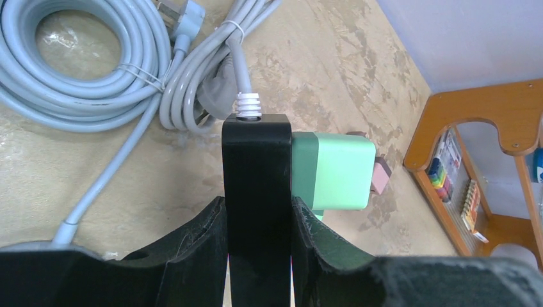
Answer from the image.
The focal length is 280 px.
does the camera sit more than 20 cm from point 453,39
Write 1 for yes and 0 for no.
1

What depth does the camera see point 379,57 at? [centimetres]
Somewhere near 44.6 cm.

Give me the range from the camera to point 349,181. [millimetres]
Depth: 146 mm.

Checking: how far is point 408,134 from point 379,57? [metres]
It's about 0.159 m.

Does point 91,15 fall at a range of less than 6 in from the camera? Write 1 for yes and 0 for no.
0

